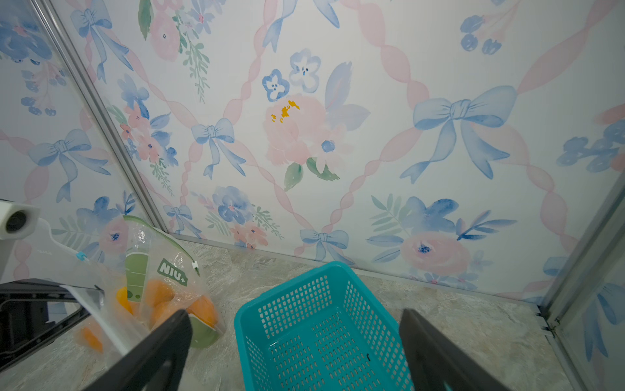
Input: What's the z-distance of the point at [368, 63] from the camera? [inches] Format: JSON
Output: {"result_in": 16.0}
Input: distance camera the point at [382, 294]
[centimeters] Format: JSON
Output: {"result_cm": 55.2}
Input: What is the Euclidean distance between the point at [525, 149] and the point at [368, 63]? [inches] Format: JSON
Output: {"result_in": 12.2}
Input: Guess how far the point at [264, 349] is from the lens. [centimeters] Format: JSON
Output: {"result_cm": 46.9}
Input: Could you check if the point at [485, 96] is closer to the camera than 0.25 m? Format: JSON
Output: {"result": false}
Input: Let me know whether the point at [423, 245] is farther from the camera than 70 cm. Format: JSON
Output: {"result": false}
